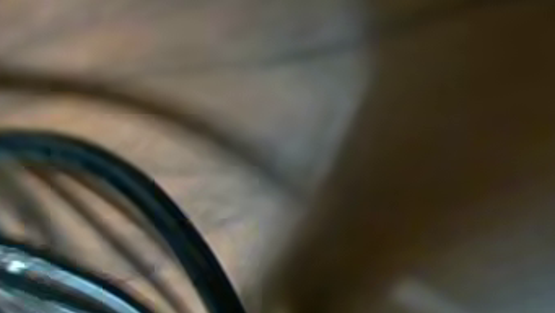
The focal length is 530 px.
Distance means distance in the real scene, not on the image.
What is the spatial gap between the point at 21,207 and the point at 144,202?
0.039 m

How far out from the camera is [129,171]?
8.8cm

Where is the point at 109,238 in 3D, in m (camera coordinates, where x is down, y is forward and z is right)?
(0.016, 0.101, -0.033)

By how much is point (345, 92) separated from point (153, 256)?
5.3 cm

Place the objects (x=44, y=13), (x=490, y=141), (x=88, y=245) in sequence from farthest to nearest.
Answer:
(x=88, y=245), (x=44, y=13), (x=490, y=141)

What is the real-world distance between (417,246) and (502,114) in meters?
0.021

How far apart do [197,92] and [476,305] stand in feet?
0.153

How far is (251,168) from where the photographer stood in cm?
7.5

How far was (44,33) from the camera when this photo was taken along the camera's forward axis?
0.268 ft

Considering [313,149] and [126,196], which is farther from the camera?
[126,196]

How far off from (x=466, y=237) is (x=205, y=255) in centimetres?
4.2

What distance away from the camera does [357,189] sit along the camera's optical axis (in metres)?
0.069

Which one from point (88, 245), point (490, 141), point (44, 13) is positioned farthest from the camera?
point (88, 245)

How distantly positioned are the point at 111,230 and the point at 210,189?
29mm

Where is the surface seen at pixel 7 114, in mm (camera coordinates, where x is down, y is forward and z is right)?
(-8, 97, -50)

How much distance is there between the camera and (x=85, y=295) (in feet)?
0.359

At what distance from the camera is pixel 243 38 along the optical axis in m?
0.066

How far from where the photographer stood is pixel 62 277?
0.109 meters

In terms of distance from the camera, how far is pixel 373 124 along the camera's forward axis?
63 mm

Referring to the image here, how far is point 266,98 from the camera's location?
69 millimetres

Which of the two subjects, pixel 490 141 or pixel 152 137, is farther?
pixel 152 137

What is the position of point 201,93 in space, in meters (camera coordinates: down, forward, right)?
(-0.008, 0.073, -0.011)

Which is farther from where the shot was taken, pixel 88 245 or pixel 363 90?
pixel 88 245
